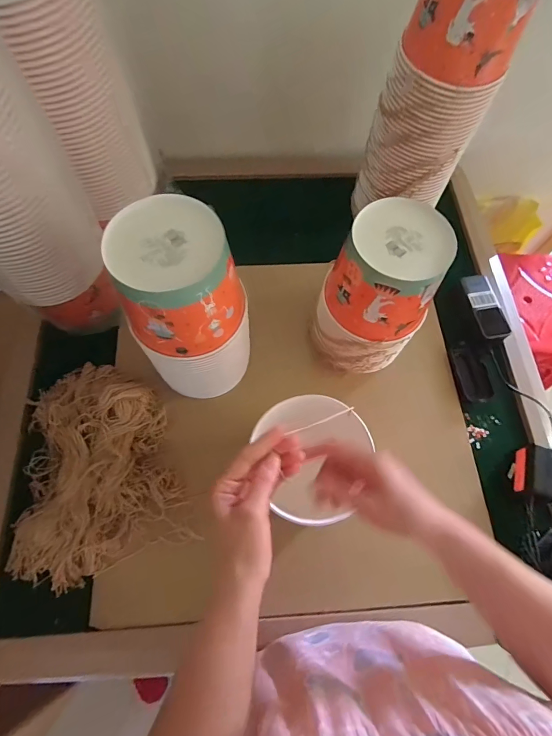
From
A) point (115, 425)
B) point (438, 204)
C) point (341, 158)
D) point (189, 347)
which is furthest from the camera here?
point (341, 158)

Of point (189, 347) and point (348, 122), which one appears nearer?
point (189, 347)

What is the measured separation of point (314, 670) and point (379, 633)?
4.70 inches

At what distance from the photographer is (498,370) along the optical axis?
2.278 ft

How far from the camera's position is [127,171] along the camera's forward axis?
570mm

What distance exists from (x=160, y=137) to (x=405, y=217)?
57.0cm

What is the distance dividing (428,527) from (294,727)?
185mm

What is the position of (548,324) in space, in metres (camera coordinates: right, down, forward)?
(0.652, -0.103, 0.916)

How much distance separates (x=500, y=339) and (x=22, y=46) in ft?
2.585

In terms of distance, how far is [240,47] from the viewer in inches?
29.84

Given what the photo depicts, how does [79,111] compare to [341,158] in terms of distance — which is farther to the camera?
[341,158]

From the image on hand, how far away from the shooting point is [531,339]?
91.8 cm

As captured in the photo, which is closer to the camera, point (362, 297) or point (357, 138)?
point (362, 297)

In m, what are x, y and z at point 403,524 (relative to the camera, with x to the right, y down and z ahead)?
(0.109, 0.135, 0.329)

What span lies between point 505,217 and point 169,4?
100.6cm

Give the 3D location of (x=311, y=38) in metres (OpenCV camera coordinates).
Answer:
(0.070, -0.646, 0.750)

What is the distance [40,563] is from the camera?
0.536 m

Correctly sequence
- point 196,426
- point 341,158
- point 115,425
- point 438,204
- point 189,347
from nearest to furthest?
1. point 189,347
2. point 115,425
3. point 196,426
4. point 438,204
5. point 341,158

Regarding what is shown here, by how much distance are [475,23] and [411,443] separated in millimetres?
587

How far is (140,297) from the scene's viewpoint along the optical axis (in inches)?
15.71

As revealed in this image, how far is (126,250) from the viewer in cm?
40.5

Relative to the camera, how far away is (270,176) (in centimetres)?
88.6

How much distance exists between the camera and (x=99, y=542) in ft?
1.823
